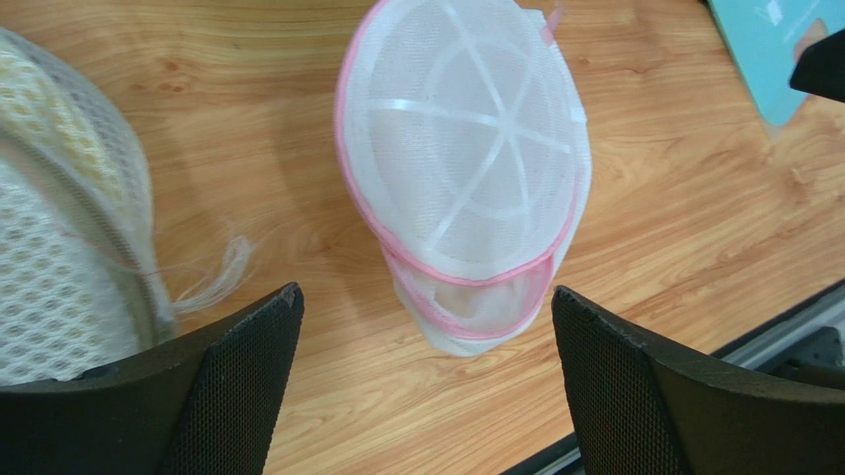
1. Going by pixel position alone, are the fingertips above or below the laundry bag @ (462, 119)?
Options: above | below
below
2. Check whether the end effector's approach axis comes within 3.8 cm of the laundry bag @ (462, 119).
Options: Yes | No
Yes
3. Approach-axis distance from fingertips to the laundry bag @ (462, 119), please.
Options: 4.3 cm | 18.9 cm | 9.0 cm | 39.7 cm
9.0 cm
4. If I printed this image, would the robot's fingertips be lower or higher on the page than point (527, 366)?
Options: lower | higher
higher
